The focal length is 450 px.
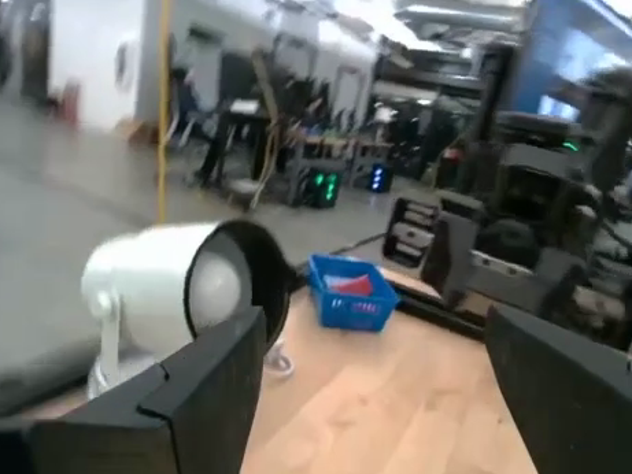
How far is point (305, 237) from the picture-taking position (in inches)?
154.42

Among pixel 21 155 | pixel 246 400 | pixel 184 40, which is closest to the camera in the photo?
pixel 246 400

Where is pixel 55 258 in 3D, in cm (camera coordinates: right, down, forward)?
(-146.1, 12.1, 253.6)

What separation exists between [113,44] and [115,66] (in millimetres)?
240

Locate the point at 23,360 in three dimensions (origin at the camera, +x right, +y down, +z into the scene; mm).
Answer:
(-1080, 461, 1666)

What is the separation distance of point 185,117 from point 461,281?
16.590 feet

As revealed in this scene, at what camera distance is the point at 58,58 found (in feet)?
17.455

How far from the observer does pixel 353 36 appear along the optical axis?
4943mm

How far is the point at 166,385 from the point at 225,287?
0.268 m

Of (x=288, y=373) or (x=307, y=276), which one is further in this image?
(x=307, y=276)

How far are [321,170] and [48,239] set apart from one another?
2968 millimetres

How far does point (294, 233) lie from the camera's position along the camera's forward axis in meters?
3.948

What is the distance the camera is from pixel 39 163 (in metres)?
4.301

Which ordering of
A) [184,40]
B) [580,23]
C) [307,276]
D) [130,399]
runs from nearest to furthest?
[130,399] < [307,276] < [580,23] < [184,40]

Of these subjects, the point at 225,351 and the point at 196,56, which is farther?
the point at 196,56

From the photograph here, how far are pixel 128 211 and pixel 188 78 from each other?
1983 millimetres

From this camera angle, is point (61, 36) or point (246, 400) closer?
point (246, 400)

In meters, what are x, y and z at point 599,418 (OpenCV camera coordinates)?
(0.043, 0.028, 0.065)

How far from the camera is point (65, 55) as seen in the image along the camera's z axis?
17.425 feet

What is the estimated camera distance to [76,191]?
378.1cm

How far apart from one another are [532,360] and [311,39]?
17.544 ft

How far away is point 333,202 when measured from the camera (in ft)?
16.840

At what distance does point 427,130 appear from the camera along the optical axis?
510.2 cm
